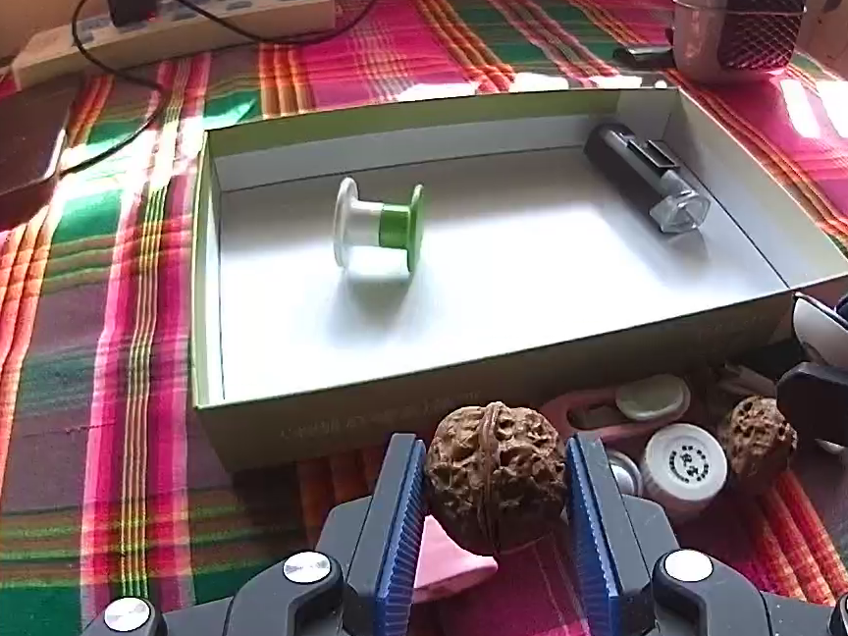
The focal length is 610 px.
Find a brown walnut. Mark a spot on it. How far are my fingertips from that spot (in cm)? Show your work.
Where the fingertips would meet: at (491, 454), depth ≈ 13.1 cm
Brown walnut: at (494, 490), depth ≈ 10.5 cm
Ahead = object depth − fingertip depth = 10.5 − 13.1 = -2.6 cm
Right of the fingertips ≈ 0.1 cm
Down from the fingertips ≈ 0.0 cm
Total distance = √(ahead² + right² + down²) = √((-2.6)² + 0.1² + 0.0²) = 2.6 cm
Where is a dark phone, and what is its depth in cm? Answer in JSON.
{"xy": [8, 161], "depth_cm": 25.3}
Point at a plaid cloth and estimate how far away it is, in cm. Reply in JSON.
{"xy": [3, 465], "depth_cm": 15.6}
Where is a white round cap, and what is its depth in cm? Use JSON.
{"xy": [682, 465], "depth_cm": 16.8}
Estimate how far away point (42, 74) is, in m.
0.328
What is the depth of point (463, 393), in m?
0.175
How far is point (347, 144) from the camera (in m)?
0.265
